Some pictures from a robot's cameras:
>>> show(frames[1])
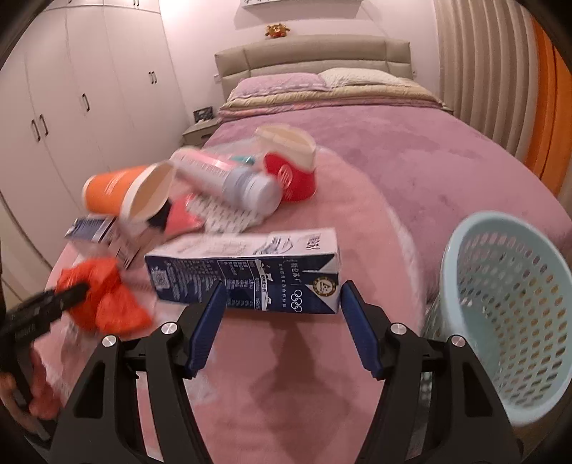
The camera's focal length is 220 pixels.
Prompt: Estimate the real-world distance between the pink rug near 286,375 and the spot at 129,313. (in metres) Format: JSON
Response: {"answer_m": 0.134}

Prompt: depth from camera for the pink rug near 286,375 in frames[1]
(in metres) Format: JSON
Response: {"answer_m": 0.117}

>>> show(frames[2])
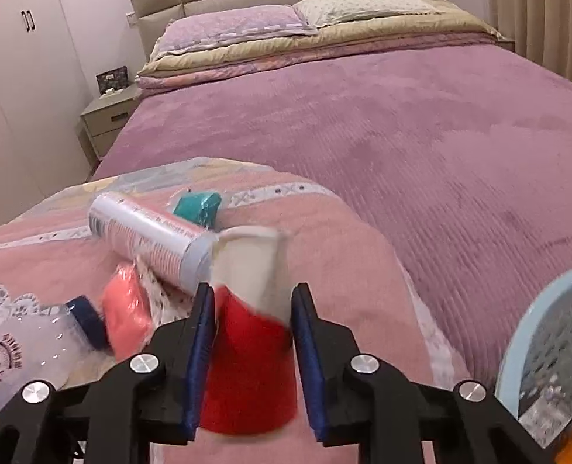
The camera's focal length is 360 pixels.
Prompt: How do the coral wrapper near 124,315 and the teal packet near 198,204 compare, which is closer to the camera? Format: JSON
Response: {"answer": "coral wrapper"}

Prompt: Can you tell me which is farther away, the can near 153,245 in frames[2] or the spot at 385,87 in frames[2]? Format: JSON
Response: {"answer": "spot at 385,87 in frames[2]"}

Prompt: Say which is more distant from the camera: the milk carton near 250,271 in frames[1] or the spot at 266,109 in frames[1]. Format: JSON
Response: {"answer": "spot at 266,109 in frames[1]"}

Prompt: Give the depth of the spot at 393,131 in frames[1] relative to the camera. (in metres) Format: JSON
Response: {"answer_m": 0.842}

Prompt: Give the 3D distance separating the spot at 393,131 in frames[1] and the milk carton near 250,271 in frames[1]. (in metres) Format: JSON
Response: {"answer_m": 1.011}

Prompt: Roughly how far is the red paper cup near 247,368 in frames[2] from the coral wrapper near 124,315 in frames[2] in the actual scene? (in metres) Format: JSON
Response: {"answer_m": 0.143}

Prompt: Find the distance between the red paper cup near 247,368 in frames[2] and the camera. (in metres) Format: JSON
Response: {"answer_m": 0.103}

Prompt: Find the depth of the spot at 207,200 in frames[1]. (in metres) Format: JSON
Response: {"answer_m": 0.236}

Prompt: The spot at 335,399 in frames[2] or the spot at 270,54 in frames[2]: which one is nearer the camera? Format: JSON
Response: {"answer": "spot at 335,399 in frames[2]"}

